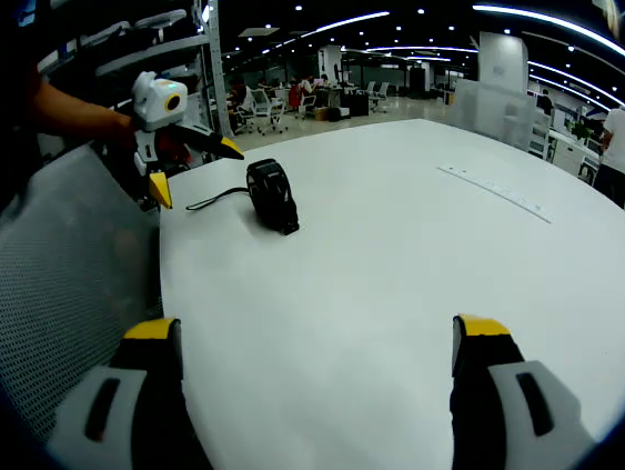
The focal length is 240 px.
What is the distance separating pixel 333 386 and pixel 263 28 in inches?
234.61

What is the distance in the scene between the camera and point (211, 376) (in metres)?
0.162

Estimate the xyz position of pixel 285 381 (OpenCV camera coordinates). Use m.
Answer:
(-0.022, 0.117, 0.160)

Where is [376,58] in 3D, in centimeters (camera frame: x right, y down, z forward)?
(173.0, -477.4, 487.3)

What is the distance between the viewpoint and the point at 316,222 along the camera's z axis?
0.333 meters

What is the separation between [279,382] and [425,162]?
1.773 ft

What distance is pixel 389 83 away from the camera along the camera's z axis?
456.1 cm

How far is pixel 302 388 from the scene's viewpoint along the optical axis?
6.11 inches

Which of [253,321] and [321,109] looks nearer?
[253,321]

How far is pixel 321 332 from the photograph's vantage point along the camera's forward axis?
19.6cm

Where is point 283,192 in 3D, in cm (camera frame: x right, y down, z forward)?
(-3.9, -5.6, 30.9)

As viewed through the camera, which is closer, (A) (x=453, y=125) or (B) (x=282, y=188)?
(B) (x=282, y=188)

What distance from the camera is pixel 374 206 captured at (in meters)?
0.358

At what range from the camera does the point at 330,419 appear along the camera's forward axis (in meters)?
0.132

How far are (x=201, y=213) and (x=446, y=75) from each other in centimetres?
718.8

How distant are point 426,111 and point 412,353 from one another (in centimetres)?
524.3

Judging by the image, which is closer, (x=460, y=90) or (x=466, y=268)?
(x=466, y=268)

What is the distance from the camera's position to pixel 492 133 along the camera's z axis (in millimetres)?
761

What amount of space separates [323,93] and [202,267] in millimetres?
4885

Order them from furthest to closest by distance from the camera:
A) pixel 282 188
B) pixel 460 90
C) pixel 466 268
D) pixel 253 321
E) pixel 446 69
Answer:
pixel 446 69, pixel 460 90, pixel 282 188, pixel 466 268, pixel 253 321

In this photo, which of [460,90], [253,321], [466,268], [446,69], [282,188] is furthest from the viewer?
[446,69]

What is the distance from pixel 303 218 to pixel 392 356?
0.230 metres

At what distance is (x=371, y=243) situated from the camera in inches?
11.29
